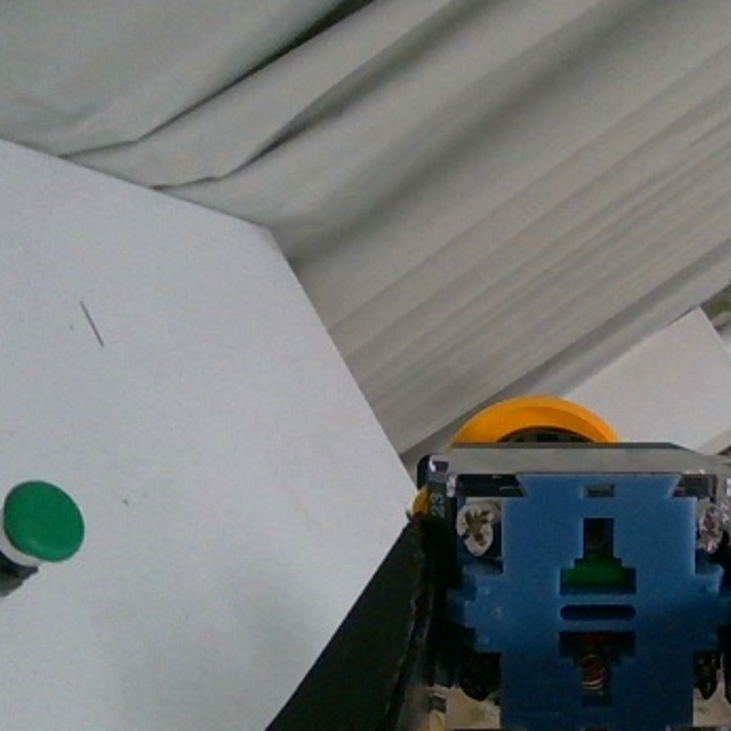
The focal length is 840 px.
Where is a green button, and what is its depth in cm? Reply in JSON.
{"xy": [43, 523], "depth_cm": 35.1}
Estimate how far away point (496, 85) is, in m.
0.867
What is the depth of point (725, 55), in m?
0.984
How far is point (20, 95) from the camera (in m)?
0.561
